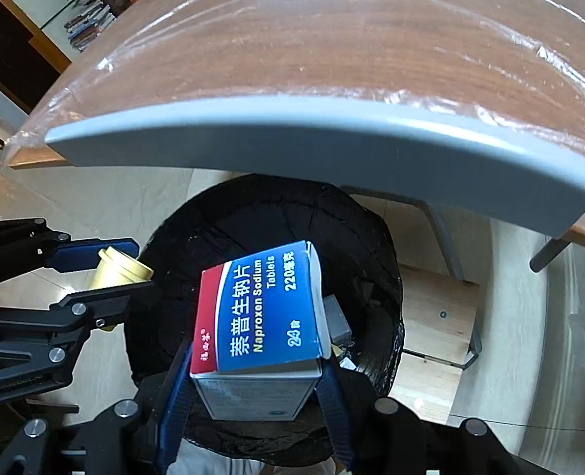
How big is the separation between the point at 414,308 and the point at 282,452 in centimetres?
32.0

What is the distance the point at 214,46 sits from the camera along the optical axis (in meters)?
0.176

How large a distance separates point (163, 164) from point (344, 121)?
0.345ft

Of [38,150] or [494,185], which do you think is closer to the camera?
[494,185]

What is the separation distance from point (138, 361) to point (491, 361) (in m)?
0.848

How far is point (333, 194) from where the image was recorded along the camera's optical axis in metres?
0.246

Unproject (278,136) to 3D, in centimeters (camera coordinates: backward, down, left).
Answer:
(-10.9, -3.7, 0.4)

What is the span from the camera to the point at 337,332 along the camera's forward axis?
13.19 inches

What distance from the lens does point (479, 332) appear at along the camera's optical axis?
0.723 metres

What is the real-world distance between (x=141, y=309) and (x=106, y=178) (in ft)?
4.138

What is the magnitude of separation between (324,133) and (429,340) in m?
0.398

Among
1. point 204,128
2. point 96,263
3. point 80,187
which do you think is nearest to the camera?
point 204,128

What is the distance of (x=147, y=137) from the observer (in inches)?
5.25

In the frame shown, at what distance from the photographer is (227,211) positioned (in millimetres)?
290

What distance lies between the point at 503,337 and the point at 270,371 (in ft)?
2.904

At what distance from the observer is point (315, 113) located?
0.098 meters

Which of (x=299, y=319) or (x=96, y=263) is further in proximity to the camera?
(x=96, y=263)

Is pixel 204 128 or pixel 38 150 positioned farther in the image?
pixel 38 150

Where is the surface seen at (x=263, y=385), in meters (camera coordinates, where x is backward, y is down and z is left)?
(-0.089, 0.046, 0.008)

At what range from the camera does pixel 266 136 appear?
111 mm

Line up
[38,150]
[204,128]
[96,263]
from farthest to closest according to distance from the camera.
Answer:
[38,150] > [96,263] > [204,128]

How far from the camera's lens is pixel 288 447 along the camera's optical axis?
175 millimetres

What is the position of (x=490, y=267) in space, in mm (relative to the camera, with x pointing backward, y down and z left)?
(-787, 69, -587)
